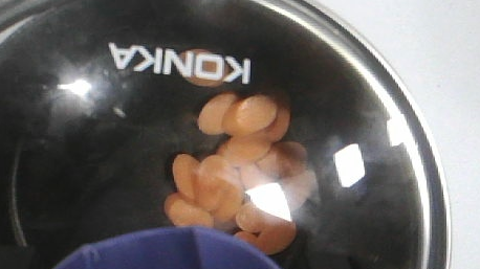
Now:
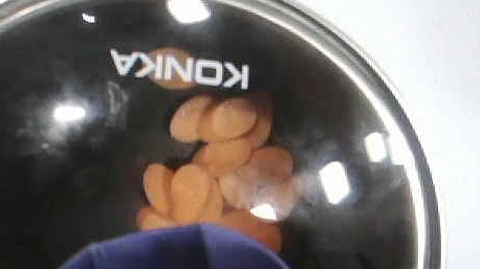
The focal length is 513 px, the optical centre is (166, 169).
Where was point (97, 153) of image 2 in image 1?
[124, 146]
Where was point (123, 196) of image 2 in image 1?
[145, 186]
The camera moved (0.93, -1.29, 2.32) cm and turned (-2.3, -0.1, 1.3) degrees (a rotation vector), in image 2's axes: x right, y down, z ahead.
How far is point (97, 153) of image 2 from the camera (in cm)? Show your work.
In image 1: (124, 146)
Lens distortion: small
Without the rotation = (124, 146) rotated by (2.3, 0.1, -1.3) degrees = (124, 126)
Disparity in x = 124 - 97 = 27 px
Pixels from centre = 124 - 166 = -42 px
Depth = (focal length * move right - pixels from centre * move ahead) / disparity = (513 * 0.93 - (-42) * 2.32) / 27 = (477.09 - (-97.44)) / 27 = 574.53 / 27 = 21.3 cm
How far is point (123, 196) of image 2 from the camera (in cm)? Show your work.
In image 1: (145, 186)
Lens distortion: small
Without the rotation = (145, 186) rotated by (2.3, 0.1, -1.3) degrees = (146, 166)
Disparity in y = 166 - 196 = -30 px
Pixels from centre = 166 - 169 = -3 px
Depth = (focal length * move down - pixels from centre * move ahead) / disparity = (513 * (-1.29) - (-3) * 2.32) / (-30) = (-661.77 - (-6.96)) / (-30) = -654.81 / (-30) = 21.8 cm
